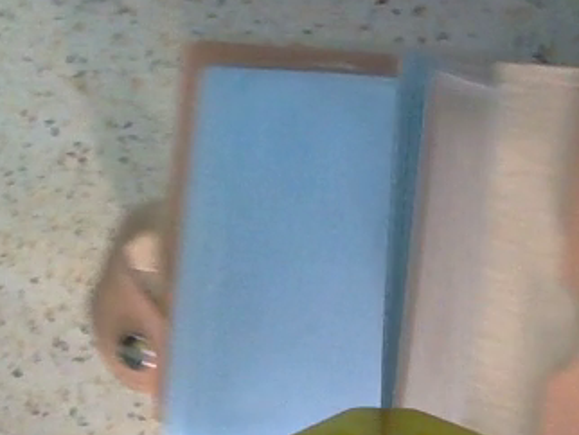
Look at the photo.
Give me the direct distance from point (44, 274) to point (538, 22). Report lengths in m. 0.16 meters
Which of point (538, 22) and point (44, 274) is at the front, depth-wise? point (538, 22)
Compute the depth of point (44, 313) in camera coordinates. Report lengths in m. 0.22 meters
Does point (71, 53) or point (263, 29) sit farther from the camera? point (71, 53)
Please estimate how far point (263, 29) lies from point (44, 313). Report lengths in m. 0.11 meters
